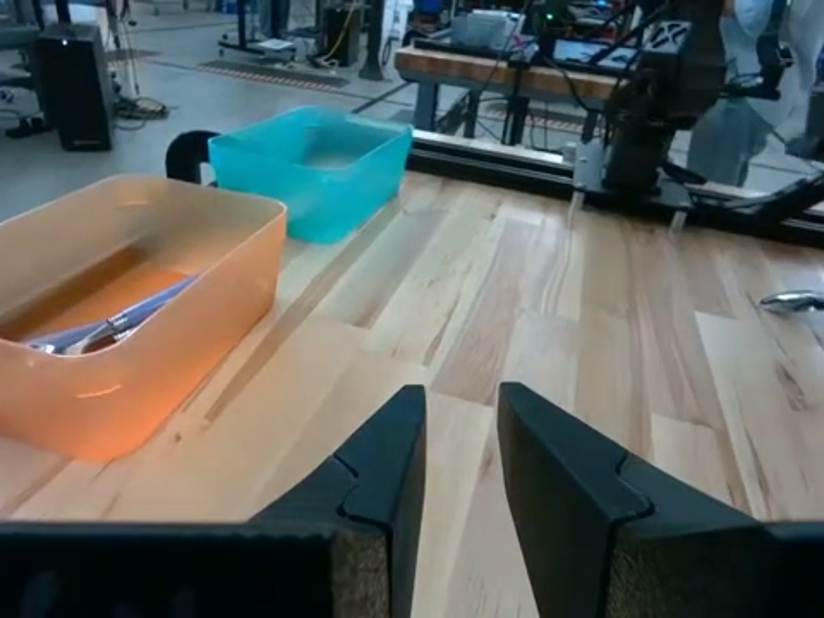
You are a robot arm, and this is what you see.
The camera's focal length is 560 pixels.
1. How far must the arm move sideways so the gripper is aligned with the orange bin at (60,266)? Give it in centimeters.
The lateral shift required before the jaws line up with the orange bin at (60,266) is 23 cm left.
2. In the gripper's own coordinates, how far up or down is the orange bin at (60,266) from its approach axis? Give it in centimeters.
The gripper's vertical error to the orange bin at (60,266), expressed in its own frame, is 3 cm down.
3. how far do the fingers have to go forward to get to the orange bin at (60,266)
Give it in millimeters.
The axial distance from the jaws to the orange bin at (60,266) is 235 mm.
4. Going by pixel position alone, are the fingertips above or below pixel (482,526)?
The fingertips appear above pixel (482,526) in the picture.
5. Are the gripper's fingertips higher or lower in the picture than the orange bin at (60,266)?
The gripper's fingertips are lower in the picture.
